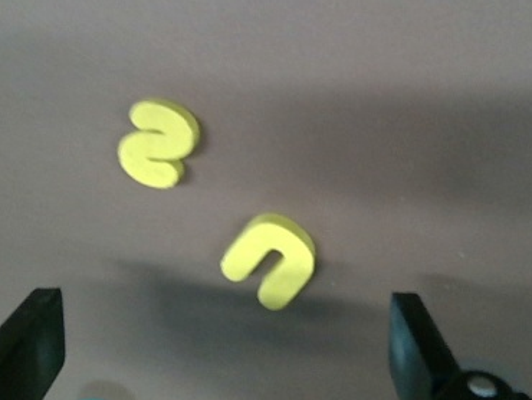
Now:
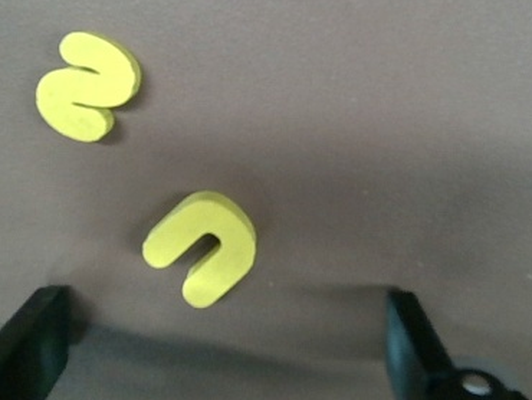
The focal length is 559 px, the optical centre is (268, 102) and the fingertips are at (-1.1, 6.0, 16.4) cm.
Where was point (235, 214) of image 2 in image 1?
[292, 231]
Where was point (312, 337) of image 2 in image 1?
[376, 324]
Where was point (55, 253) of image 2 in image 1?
[151, 274]
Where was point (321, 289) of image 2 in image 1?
[377, 284]
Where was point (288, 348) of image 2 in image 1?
[356, 335]
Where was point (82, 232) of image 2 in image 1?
[171, 257]
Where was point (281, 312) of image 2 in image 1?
[345, 306]
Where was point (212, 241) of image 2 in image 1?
[277, 255]
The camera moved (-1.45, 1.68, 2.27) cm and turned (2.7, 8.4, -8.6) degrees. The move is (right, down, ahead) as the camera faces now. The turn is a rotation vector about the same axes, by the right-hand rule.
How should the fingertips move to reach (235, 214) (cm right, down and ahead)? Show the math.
Match in image 1: (292, 231)
Lens distortion: small
Corrected for the turn = (292, 231) rotated by (-2.7, -8.4, 8.6) degrees = (188, 256)
Parallax in x = 188 - 235 = -47 px
Pixels from centre = 188 - 268 = -80 px
Depth = (focal length × move right - pixels from centre × move ahead) / parallax = (559 × (-1.45) - (-80) × 2.27) / (-47) = (-810.55 - (-181.6)) / (-47) = -628.95 / (-47) = 13.4 cm
Right of the camera = (x - centre x) × depth / focal length = (235 - 268) × 13.4 / 559 = -0.8 cm
Down from the camera = (y - centre y) × depth / focal length = (214 - 102) × 13.4 / 559 = 2.7 cm
Offset = (right, down, depth) - fingertips = (-0.8, 2.7, 13.4) - (-1.1, 6.0, 16.4) = (0.3, -3.3, -3.0) cm
If I closed now, would that point be between the fingertips? no
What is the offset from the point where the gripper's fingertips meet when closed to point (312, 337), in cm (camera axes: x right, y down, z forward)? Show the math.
Match in image 1: (376, 324)
Lens distortion: small
Corrected for the turn = (376, 324) rotated by (-2.7, -8.4, 8.6) degrees = (258, 360)
Parallax in x = 258 - 312 = -54 px
Pixels from centre = 258 - 268 = -10 px
Depth = (focal length × move right - pixels from centre × move ahead) / parallax = (559 × (-1.45) - (-10) × 2.27) / (-54) = (-810.55 - (-22.7)) / (-54) = -787.85 / (-54) = 14.6 cm
Right of the camera = (x - centre x) × depth / focal length = (312 - 268) × 14.6 / 559 = 1.1 cm
Down from the camera = (y - centre y) × depth / focal length = (337 - 102) × 14.6 / 559 = 6.1 cm
Offset = (right, down, depth) - fingertips = (1.1, 6.1, 14.6) - (-1.1, 6.0, 16.4) = (2.2, 0.1, -1.8) cm
If I closed now, would that point be between the fingertips? maybe
